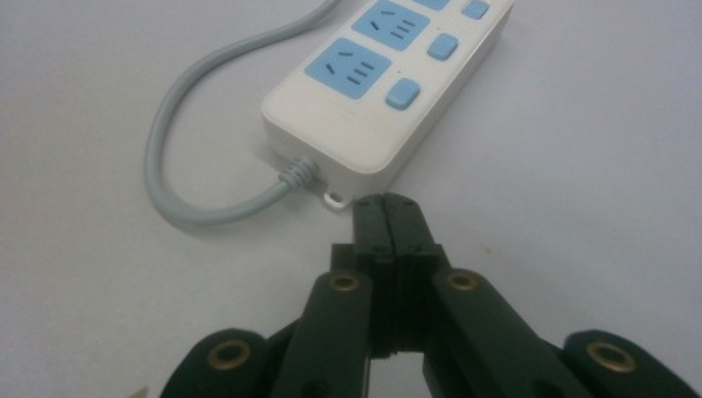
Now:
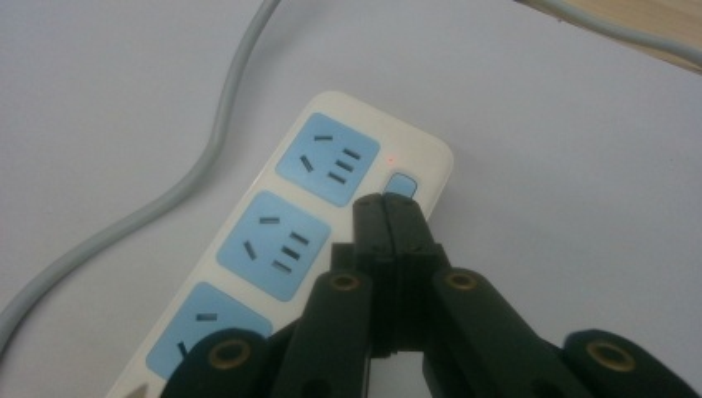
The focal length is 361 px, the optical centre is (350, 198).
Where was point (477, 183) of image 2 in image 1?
[528, 39]
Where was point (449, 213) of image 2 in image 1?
[507, 53]
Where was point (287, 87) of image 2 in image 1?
out of view
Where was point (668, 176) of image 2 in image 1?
[678, 47]
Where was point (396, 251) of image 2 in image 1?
on the gripper
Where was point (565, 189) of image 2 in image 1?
[595, 48]
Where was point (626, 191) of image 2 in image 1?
[644, 53]
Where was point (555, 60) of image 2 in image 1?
out of view
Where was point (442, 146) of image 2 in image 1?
out of view
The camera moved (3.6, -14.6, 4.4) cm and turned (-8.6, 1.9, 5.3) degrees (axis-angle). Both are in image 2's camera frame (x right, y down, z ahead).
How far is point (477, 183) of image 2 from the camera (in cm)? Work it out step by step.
Same point in image 1: (528, 39)
Lens distortion: small
Without the rotation = (528, 39) rotated by (8.6, -1.9, -5.3) degrees = (509, -45)
Shift in y = -45 - 183 = -228 px
Pixels from centre = -45 - 198 = -243 px
Depth = (focal length * move down - pixels from centre * move ahead) / shift = (361 * (-14.6) - (-243) * 4.4) / (-228) = (-5270.6 - (-1069.2)) / (-228) = -4201.4 / (-228) = 18.4 cm
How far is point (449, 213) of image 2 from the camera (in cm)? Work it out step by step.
Same point in image 1: (507, 53)
Lens distortion: small
Without the rotation = (507, 53) rotated by (8.6, -1.9, -5.3) degrees = (487, -27)
Shift in y = -27 - 213 = -240 px
Pixels from centre = -27 - 198 = -225 px
Depth = (focal length * move down - pixels from centre * move ahead) / shift = (361 * (-14.6) - (-225) * 4.4) / (-240) = (-5270.6 - (-990)) / (-240) = -4280.6 / (-240) = 17.8 cm
